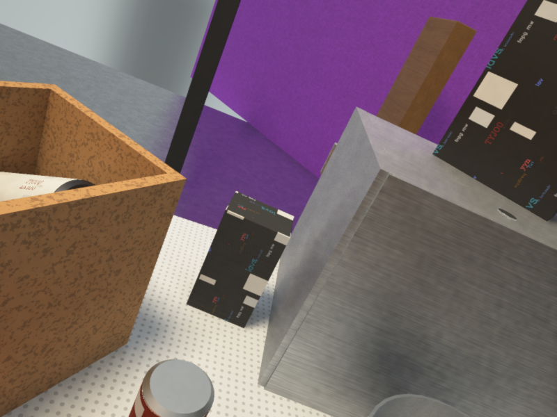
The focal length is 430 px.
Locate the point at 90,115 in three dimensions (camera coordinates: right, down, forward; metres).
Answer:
(-0.189, -0.094, 0.428)

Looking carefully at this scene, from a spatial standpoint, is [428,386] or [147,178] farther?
[428,386]

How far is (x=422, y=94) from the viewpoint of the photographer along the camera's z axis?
227.3cm

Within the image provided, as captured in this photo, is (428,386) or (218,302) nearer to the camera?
(428,386)

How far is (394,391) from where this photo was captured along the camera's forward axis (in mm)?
489

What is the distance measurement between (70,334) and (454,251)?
0.365 meters

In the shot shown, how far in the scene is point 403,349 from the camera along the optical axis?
1.521 ft

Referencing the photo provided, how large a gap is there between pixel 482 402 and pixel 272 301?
307 millimetres

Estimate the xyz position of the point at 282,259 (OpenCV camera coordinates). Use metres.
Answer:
(0.007, 0.090, 0.746)

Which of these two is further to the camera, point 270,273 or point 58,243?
point 270,273

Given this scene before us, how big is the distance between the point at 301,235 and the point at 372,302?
0.737 ft

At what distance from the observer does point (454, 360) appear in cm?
46.3

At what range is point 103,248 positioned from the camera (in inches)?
13.83

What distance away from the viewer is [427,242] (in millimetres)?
409

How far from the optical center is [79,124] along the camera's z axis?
1.422 ft

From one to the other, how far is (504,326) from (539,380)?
86 mm

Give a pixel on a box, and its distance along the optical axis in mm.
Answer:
(241, 259), 539 mm

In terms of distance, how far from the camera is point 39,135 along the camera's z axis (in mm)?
464
